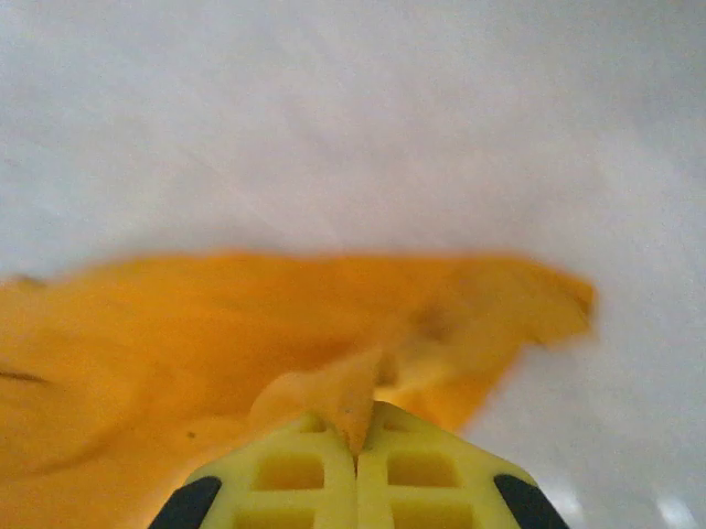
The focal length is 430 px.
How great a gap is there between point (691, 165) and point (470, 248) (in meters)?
0.121

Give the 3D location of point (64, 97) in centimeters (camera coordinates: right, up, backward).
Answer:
(-25.6, 15.3, -38.8)

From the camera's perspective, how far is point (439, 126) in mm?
272

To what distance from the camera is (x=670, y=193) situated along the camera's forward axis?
230mm

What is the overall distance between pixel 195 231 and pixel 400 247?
166 mm

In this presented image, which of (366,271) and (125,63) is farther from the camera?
(125,63)

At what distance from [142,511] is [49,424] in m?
0.113

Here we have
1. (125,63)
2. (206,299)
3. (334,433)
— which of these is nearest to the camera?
(334,433)

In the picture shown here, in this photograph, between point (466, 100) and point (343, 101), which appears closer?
point (466, 100)

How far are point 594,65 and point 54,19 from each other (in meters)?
0.444

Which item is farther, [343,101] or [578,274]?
[343,101]

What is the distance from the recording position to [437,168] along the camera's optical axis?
0.274m

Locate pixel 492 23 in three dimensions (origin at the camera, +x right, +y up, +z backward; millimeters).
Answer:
(87, 146, -259)

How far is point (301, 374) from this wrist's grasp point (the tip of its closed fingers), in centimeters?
21.5

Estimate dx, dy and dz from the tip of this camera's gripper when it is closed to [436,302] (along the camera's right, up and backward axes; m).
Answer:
(0.054, 0.012, -0.179)

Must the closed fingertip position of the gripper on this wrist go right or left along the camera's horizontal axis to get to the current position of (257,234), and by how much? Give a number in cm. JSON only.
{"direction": "left", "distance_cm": 6.8}

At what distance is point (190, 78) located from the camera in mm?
339

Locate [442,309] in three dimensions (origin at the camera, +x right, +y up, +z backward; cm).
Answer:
(5.9, -2.7, -27.0)

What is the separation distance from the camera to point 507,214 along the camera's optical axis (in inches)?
10.23

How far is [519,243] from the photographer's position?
25.8cm

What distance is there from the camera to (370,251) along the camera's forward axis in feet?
0.954

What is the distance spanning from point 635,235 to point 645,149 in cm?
4.7

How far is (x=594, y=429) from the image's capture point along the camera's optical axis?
9.72 inches

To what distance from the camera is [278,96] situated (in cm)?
31.2

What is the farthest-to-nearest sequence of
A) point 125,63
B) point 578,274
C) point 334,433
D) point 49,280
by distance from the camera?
point 49,280
point 125,63
point 578,274
point 334,433

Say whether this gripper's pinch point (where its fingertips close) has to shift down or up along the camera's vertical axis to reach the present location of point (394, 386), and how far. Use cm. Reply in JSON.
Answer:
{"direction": "down", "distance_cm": 3.9}

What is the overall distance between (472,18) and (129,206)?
11.76 inches
